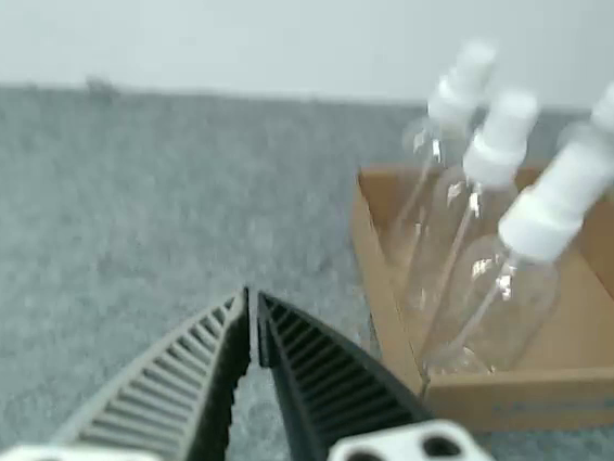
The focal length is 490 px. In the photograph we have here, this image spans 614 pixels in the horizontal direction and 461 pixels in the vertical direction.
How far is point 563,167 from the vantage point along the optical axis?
174 mm

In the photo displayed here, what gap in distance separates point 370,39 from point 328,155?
14.9cm

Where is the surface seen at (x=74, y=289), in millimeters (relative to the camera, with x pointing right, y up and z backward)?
(-161, -40, -337)

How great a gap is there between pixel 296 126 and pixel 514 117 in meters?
0.334

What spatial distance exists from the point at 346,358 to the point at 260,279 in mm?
259

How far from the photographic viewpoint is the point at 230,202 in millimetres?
411

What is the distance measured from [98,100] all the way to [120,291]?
0.258m

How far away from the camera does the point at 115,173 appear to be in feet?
1.400

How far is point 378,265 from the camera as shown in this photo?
30.8cm

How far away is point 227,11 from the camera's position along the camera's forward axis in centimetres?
50.5

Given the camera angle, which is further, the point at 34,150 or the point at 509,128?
the point at 34,150

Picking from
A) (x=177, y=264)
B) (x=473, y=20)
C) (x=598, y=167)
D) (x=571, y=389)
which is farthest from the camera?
(x=473, y=20)

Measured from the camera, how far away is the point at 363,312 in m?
0.342

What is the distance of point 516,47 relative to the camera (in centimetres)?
51.2

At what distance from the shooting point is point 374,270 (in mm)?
319

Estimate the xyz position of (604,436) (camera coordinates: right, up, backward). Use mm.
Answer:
(172, -119, -287)

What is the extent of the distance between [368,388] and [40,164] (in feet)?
1.408

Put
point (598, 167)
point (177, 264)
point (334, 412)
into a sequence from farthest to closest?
1. point (177, 264)
2. point (598, 167)
3. point (334, 412)

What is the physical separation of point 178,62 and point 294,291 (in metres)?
0.329

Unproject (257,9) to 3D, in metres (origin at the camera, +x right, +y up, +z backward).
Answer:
(-0.051, 0.229, -0.503)

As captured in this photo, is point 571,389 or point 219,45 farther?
point 219,45

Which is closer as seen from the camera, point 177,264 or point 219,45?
point 177,264

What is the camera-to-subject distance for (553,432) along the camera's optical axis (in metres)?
0.288
